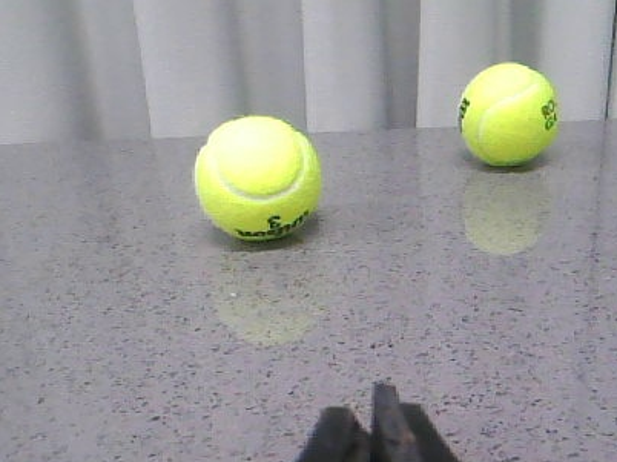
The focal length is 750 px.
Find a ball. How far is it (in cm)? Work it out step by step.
Location: (255, 172)
Edges: (194, 178), (320, 178)
Size in the image = 320 - 194 = 126 px
Physical size: about 7.0 cm
Depth = focal length * physical size / size in the image = 750 * 7.0 / 126 = 41.7 cm
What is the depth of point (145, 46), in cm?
64.3
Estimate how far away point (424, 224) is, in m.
0.446
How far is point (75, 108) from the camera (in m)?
0.683
